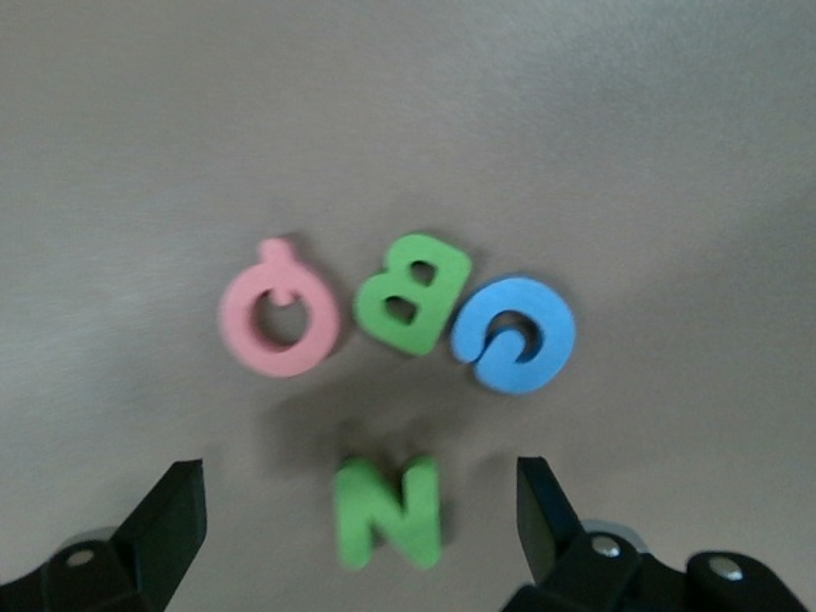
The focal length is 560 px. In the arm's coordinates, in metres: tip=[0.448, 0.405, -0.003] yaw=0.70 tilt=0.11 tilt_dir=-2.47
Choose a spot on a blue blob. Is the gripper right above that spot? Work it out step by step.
Blue blob: at (511, 370)
Spot straight below the gripper: (360, 471)
Error right in the picture ≈ 0.043 m
Error up in the picture ≈ 0.033 m
Picture right, in the arm's axes = (cos(yaw), sin(yaw)) = (cos(0.70), sin(0.70)) = (0.765, 0.644)
Picture up, in the arm's axes = (-sin(yaw), cos(yaw)) = (-0.644, 0.765)
Move = error right × picture right + error up × picture up = 0.043 × (0.765, 0.644) + 0.033 × (-0.644, 0.765) = (0.012, 0.053) m
Target = tip + move = (0.448, 0.405) + (0.012, 0.053) = (0.460, 0.458) m
Distance to move = √(0.012² + 0.053²) = 0.054 m
Lined up (within 0.02 m)? 0.054 ≥ 0.02, so no
